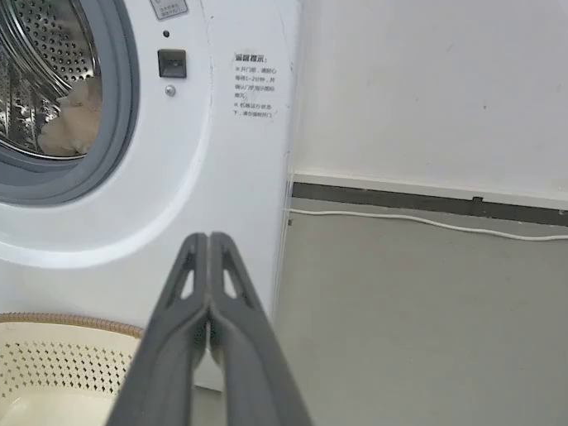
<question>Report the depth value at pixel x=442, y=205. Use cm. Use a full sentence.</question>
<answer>Seen from the camera, pixel x=442, y=205 lies at a depth of 96.0 cm.</answer>
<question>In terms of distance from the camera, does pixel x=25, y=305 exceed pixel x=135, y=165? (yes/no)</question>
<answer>yes</answer>
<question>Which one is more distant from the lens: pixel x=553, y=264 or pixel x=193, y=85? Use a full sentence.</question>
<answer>Checking pixel x=553, y=264 against pixel x=193, y=85, the farther from the camera turns out to be pixel x=553, y=264.</answer>
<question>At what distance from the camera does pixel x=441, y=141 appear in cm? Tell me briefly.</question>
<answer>Measured from the camera, pixel x=441, y=141 is 88.3 cm away.</answer>
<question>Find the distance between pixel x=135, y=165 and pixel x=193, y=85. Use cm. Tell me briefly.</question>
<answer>From pixel x=135, y=165 to pixel x=193, y=85 it is 10.3 cm.</answer>
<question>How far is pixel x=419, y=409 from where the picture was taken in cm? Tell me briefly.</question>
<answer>Judging by eye, pixel x=419, y=409 is 61.7 cm from the camera.</answer>
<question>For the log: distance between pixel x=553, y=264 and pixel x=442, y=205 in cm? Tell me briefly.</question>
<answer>Straight-line distance, pixel x=553, y=264 to pixel x=442, y=205: 22.4 cm.</answer>
